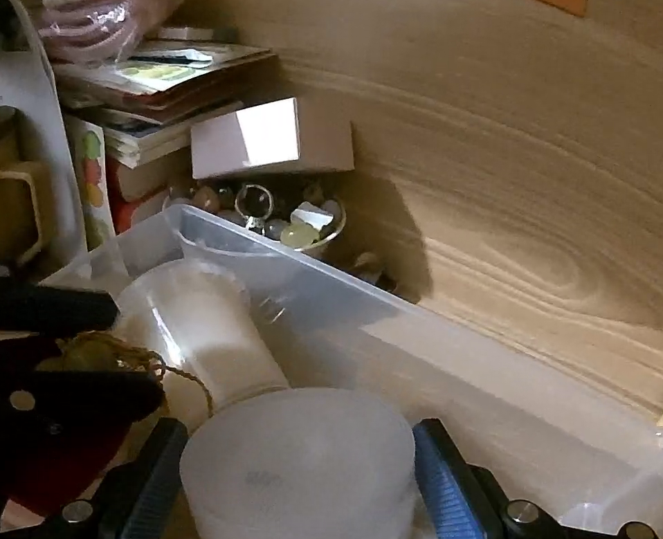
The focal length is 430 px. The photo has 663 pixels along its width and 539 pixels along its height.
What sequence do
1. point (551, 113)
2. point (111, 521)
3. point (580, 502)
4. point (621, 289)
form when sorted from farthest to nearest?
1. point (621, 289)
2. point (551, 113)
3. point (580, 502)
4. point (111, 521)

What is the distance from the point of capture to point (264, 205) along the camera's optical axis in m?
0.233

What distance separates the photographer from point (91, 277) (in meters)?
0.161

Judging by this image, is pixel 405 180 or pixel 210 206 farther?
pixel 405 180

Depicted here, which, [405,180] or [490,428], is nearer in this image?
[490,428]

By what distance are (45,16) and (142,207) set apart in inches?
6.54

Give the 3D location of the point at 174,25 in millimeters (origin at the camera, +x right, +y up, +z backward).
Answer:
(-94, 156, -223)

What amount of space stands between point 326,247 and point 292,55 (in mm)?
132

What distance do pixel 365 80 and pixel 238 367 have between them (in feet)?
0.620

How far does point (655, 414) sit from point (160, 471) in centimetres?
32.2

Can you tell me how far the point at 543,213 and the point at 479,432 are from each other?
0.135 m

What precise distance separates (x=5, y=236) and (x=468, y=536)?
0.283 metres

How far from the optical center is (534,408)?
0.515 feet

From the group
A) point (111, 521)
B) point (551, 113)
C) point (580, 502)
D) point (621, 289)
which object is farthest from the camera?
point (621, 289)

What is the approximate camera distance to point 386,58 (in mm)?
232

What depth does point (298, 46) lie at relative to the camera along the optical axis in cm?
25.0

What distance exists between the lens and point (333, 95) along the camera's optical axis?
0.258m

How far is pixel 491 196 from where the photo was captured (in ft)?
0.800

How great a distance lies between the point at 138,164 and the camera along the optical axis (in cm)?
21.2

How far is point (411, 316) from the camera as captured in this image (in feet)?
0.541

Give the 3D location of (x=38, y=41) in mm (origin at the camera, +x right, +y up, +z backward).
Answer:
(-140, 120, -152)

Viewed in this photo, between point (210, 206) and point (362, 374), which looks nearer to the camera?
point (362, 374)

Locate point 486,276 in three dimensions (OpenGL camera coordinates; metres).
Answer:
(0.101, -0.003, -0.268)
